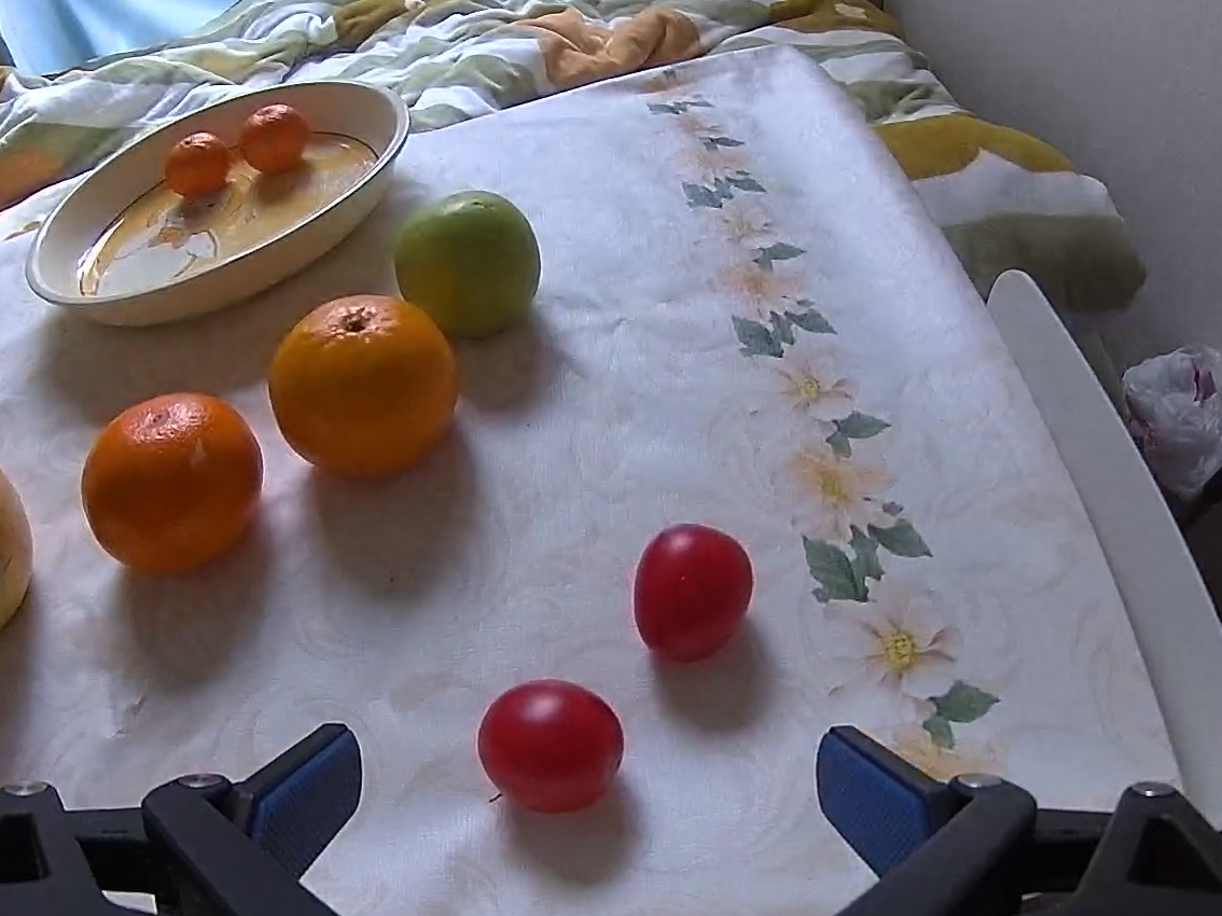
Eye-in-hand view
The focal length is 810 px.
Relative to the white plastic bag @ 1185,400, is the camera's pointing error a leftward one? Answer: yes
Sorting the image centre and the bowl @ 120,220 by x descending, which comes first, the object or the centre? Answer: the centre
